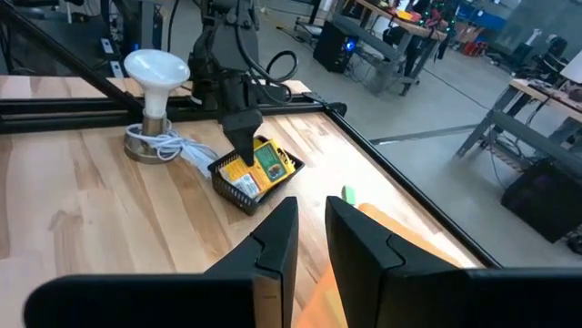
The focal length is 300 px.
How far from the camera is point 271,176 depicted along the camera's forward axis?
0.527 metres

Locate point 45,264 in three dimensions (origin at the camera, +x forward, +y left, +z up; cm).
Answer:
(35.0, 28.7, -12.0)

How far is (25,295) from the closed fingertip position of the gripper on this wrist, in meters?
0.384

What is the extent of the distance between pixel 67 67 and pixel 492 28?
672.2cm

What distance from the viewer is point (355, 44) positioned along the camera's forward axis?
3.537 metres

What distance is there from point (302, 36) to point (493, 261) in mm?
4272

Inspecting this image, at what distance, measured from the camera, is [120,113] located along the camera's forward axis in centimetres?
56.7

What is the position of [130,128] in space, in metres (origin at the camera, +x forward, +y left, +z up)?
(0.527, 0.280, 0.062)

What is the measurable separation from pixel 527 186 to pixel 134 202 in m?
2.847

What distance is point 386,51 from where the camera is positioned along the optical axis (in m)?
3.338

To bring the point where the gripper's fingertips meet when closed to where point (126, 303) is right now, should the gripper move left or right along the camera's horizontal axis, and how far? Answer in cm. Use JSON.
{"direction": "left", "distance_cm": 3.1}

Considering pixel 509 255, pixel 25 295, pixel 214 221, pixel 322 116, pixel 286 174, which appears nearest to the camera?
pixel 25 295

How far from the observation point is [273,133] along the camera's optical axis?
0.713 meters

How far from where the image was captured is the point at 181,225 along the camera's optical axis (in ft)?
1.468

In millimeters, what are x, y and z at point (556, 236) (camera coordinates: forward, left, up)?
(2245, -2028, -555)

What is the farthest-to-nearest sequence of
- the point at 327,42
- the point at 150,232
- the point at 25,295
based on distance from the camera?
1. the point at 327,42
2. the point at 150,232
3. the point at 25,295

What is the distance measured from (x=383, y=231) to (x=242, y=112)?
365mm

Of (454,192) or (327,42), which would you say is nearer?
(454,192)

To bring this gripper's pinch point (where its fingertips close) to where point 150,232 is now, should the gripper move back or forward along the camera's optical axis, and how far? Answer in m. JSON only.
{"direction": "forward", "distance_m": 0.314}

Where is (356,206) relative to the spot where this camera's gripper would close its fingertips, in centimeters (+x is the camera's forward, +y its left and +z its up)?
(49.7, -12.6, -6.9)

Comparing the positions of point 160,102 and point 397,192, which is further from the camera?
point 397,192

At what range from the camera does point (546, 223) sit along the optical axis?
228.0 centimetres

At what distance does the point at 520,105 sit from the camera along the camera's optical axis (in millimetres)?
2673

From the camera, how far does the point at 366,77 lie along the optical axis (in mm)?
3642

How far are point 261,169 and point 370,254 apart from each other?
0.459 meters

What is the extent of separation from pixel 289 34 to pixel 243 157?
4.274 metres

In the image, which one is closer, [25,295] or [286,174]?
[25,295]
